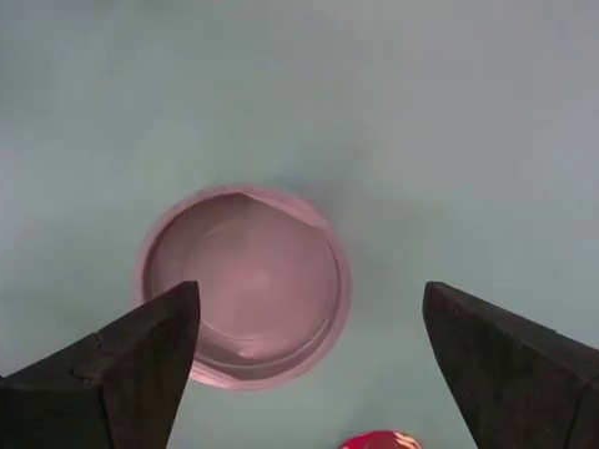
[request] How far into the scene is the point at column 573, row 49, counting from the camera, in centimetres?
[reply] Estimated at 19.4 cm.
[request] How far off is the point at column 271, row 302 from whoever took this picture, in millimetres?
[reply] 173 mm, roughly.
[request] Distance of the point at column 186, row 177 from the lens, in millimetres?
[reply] Maybe 194 mm.
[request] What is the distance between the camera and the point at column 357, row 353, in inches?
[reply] I'd say 8.4 in.
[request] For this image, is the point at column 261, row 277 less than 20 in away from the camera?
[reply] yep
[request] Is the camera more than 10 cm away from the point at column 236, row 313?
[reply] yep
